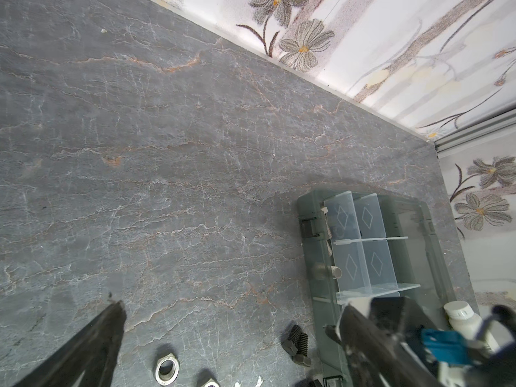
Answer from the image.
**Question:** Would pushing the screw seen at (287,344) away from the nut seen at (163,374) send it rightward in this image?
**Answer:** Yes.

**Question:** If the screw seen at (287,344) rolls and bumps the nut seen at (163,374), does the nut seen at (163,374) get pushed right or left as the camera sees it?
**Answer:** Left.

